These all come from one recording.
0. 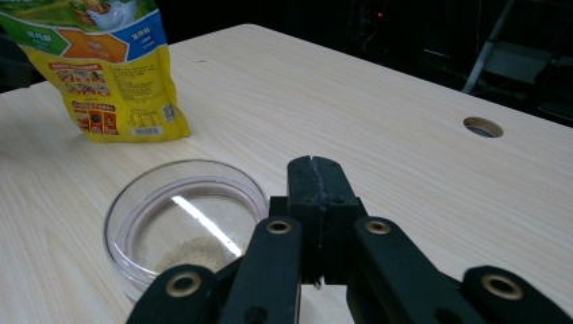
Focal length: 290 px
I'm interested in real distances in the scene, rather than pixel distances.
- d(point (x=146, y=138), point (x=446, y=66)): 76.6 inches
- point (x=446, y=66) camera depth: 70.8 inches
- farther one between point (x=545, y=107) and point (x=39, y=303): Point (x=545, y=107)
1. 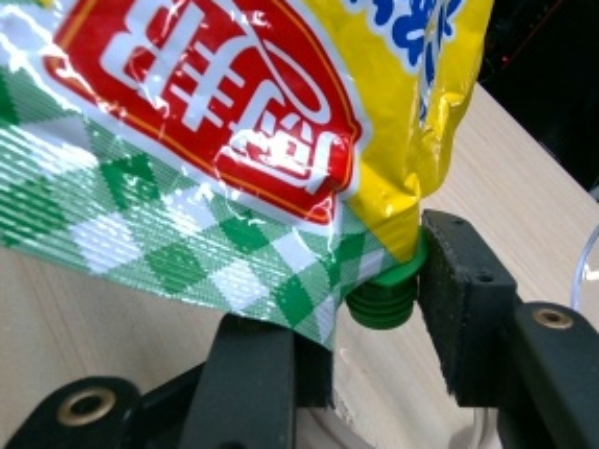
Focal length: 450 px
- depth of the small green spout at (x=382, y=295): 3.7 inches
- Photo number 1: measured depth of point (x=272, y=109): 3.2 inches
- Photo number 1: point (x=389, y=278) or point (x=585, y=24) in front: Point (x=389, y=278)
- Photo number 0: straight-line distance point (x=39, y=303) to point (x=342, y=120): 13.9 inches
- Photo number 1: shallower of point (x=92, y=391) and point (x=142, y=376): Point (x=92, y=391)
